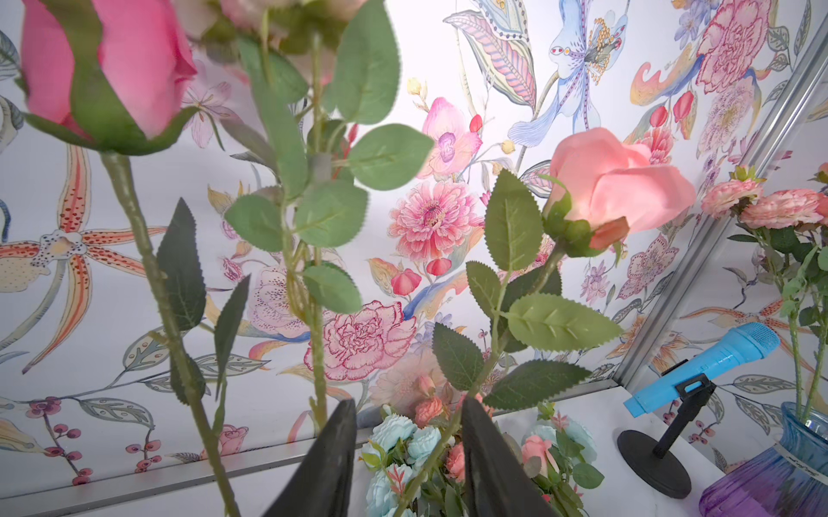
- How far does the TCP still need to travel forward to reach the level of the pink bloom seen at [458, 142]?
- 307 millimeters
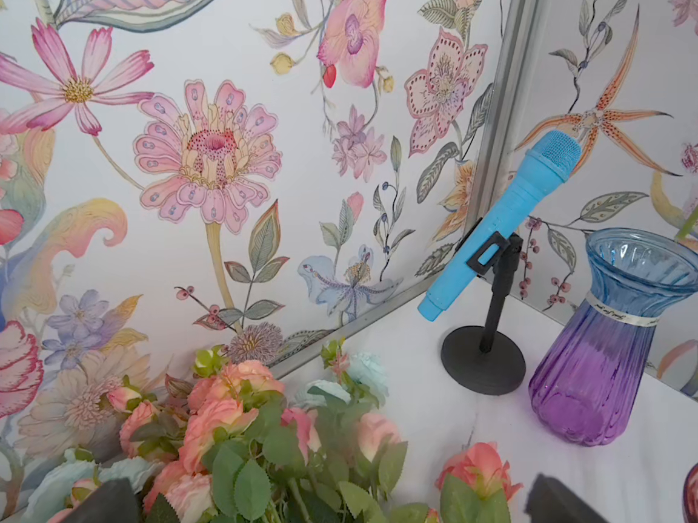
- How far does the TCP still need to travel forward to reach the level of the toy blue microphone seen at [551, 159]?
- 347 millimeters
